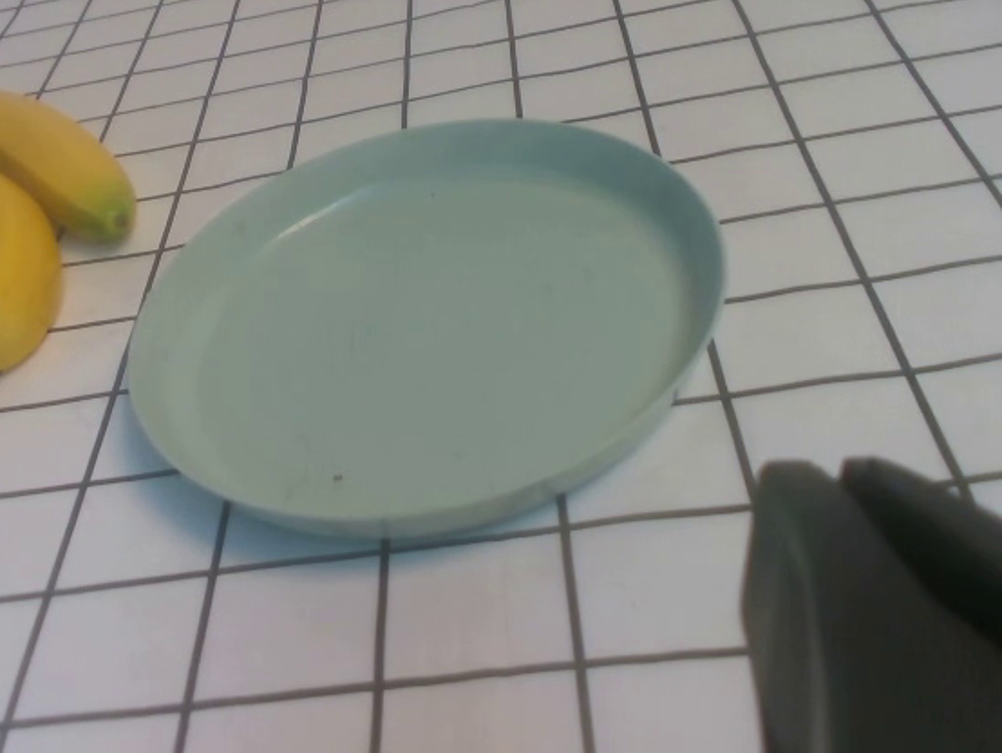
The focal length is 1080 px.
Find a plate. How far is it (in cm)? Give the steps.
Pixel: (436, 323)
Opposite edges: (133, 405), (722, 257)
Span in the image = sqrt((722 - 133)^2 + (405 - 257)^2) = 607 px
True span ≈ 18.0 cm
Depth = focal length * true span / span in the image = 1080 * 18.0 / 607 = 32.0 cm
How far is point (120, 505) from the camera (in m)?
0.316
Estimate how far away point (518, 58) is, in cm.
46.7
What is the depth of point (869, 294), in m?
0.317
